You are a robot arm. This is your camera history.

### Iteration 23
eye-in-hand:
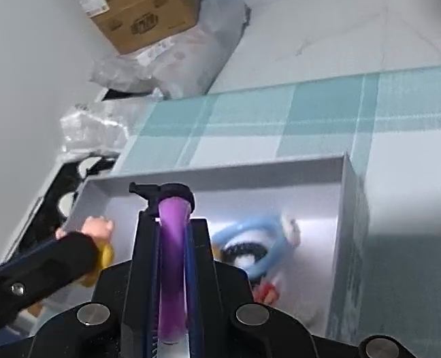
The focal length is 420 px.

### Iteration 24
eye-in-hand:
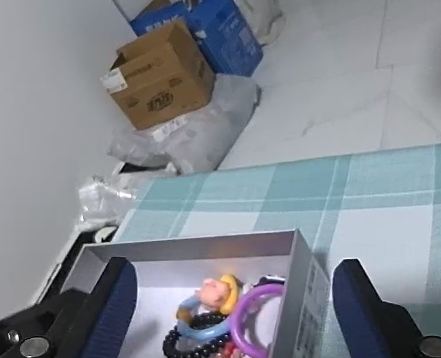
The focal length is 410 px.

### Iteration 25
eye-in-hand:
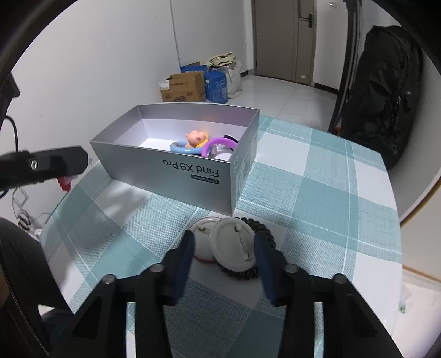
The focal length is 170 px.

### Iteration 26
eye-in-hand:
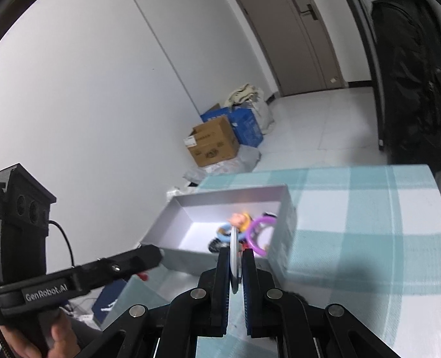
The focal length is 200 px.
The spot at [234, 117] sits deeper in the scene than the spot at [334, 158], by 38.1 cm.
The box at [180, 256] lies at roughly 20.8 cm from the camera.
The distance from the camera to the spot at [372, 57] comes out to 53.9 cm.
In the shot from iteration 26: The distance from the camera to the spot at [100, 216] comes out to 84.5 cm.
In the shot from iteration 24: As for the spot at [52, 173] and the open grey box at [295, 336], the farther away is the spot at [52, 173].
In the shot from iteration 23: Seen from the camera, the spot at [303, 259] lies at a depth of 23.9 cm.
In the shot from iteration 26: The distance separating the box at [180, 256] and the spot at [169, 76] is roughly 126.3 cm.
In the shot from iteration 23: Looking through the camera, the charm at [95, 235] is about 17.6 cm away.
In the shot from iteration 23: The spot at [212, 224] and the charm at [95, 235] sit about 11.7 cm from each other.
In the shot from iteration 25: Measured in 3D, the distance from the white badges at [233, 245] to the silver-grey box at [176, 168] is 7.1 cm.
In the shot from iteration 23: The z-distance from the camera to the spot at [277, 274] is 23.8 cm.
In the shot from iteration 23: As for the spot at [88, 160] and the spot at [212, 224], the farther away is the spot at [88, 160].
